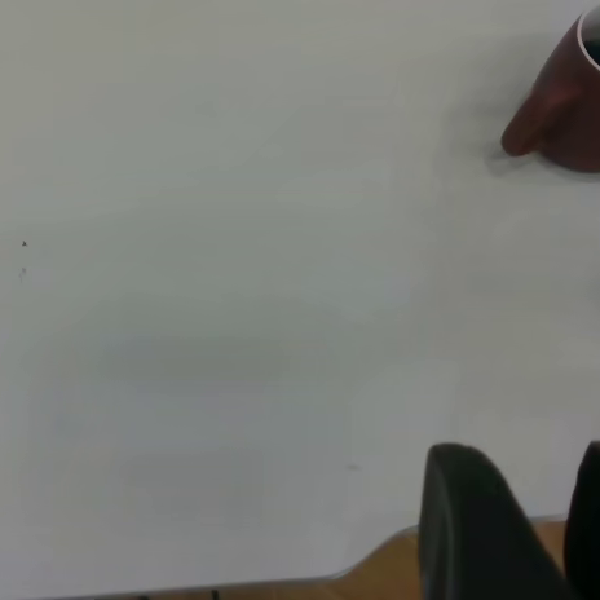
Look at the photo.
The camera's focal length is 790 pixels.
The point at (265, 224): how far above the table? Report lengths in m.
Its height is 0.00 metres.
